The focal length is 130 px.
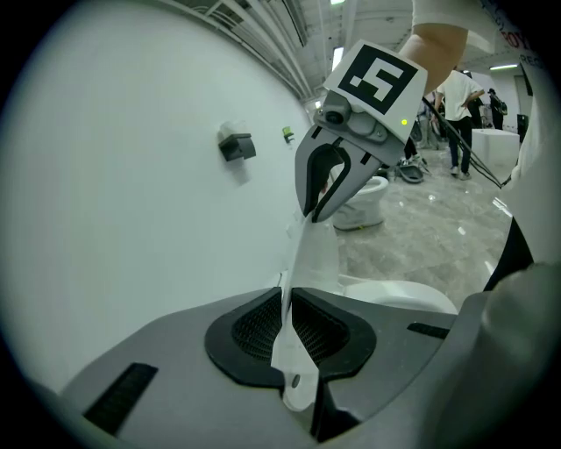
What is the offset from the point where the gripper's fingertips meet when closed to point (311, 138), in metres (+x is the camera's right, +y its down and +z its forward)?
(0.026, -0.158, 0.036)

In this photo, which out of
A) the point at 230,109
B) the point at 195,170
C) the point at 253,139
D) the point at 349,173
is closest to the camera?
the point at 349,173

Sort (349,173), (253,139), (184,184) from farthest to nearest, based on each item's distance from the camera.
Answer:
(253,139) → (184,184) → (349,173)

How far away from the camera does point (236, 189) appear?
0.65 metres

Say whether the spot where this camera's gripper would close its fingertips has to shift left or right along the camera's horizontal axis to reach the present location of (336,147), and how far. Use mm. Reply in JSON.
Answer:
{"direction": "right", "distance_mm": 52}

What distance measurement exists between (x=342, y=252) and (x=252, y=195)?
2.908 feet

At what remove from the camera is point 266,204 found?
0.87 metres

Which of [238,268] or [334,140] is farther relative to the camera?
[238,268]

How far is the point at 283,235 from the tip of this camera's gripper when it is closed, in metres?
0.90

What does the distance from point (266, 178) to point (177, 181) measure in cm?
63.0

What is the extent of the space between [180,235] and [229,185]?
33.4 cm

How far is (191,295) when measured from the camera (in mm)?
362

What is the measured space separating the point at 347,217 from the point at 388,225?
418mm

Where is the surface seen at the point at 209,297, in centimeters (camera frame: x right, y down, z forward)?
(-27.8, 27.9, 41.7)

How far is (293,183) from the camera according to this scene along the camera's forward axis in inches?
55.01

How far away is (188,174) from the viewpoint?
0.42 m

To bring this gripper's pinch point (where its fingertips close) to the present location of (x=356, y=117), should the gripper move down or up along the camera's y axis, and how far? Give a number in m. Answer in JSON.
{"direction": "up", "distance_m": 0.162}

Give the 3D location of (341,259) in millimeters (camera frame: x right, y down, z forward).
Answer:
(487, 309, 1055)

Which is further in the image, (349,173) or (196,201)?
(196,201)

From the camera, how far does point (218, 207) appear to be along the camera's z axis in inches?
21.19

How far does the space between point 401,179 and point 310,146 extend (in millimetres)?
2393

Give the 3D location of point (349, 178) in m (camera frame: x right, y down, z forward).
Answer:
(0.071, -0.048, 0.132)

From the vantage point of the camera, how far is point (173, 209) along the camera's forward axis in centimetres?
36.7

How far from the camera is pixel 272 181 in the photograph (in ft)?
3.28

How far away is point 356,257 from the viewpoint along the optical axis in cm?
99.4

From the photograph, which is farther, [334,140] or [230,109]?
[230,109]

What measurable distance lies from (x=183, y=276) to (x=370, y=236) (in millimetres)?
1349
